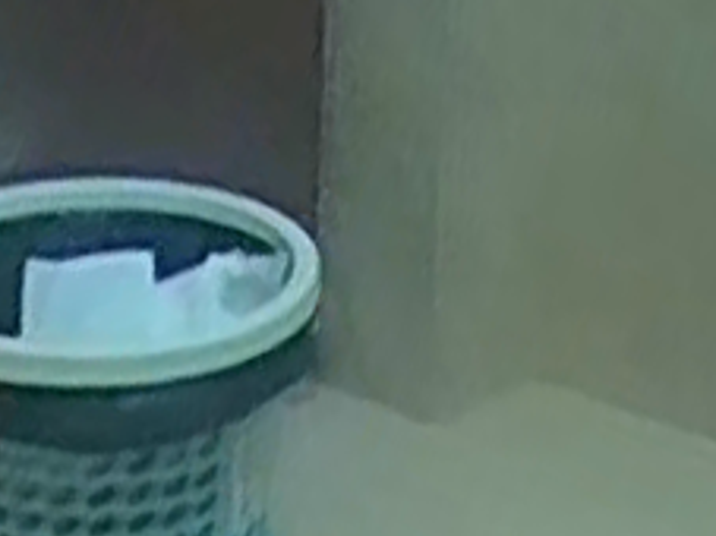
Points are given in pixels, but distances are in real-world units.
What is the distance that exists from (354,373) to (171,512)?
1.879 feet

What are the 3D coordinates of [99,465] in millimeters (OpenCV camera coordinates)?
(-143, 110, 1130)

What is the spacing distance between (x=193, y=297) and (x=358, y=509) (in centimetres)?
21.0

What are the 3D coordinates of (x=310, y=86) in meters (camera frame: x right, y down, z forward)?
(-0.036, -0.140, 1.564)

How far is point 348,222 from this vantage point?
162.4 cm

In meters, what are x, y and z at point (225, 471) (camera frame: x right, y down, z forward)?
(-0.076, 0.117, 1.162)

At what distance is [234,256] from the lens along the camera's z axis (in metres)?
1.27

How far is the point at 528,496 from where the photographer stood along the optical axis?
139.2cm

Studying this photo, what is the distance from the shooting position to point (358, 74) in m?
1.51

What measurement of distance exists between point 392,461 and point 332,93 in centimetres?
29.9

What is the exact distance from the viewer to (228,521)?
1192mm

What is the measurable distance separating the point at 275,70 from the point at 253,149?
4.16 inches

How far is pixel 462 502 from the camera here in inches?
55.04

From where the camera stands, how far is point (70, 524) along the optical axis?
115.6 centimetres

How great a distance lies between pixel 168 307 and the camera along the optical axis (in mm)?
1284

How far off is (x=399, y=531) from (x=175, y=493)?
254mm

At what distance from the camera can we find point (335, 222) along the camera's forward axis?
5.356ft
